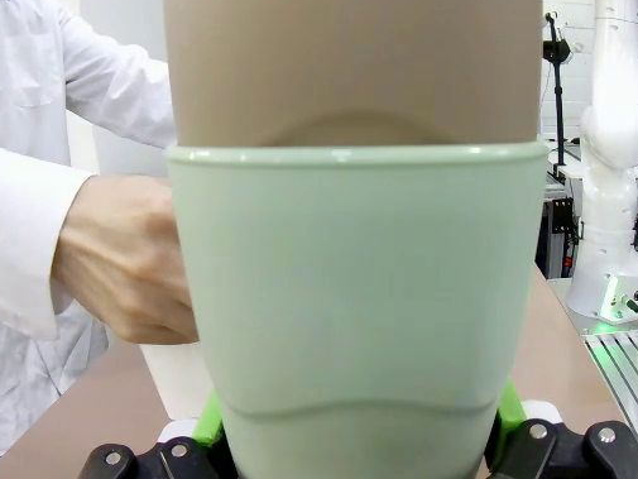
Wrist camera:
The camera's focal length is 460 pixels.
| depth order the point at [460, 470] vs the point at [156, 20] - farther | The point at [156, 20]. |
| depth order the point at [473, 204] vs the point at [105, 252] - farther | The point at [105, 252]. |
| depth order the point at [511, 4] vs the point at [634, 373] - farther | The point at [634, 373]. |
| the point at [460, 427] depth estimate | 8.1 centimetres. |
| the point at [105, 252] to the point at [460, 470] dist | 19.8 centimetres. |
